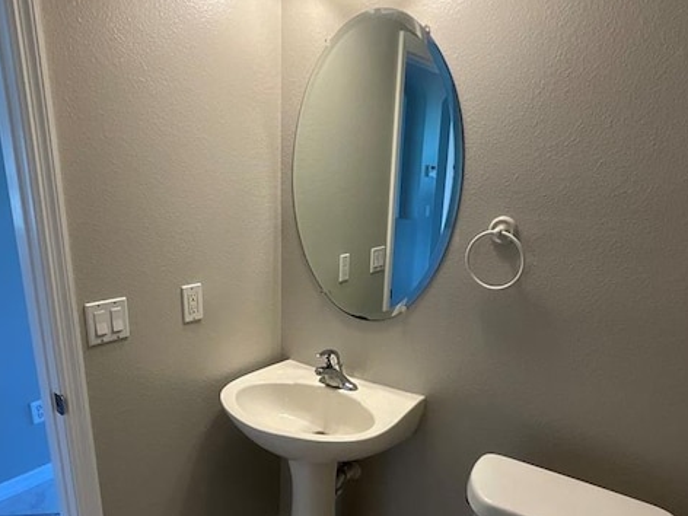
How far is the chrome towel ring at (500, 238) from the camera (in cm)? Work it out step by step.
Endpoints: (498, 216), (498, 292)
Actual size ≈ 19.2 cm
Apparent size = 292 − 216 = 76 px
Focal length ≈ 510 px
Depth = focal length × actual size ÷ apparent size = 510 × 19.2 ÷ 76 = 128.8 cm
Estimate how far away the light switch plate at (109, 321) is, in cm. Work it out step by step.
Endpoints: (85, 325), (129, 318)
Actual size ≈ 11.4 cm
Apparent size = √((129 − 85)² + (325 − 318)²) = 45 px
Depth = focal length × actual size ÷ apparent size = 510 × 11.4 ÷ 45 = 129.2 cm
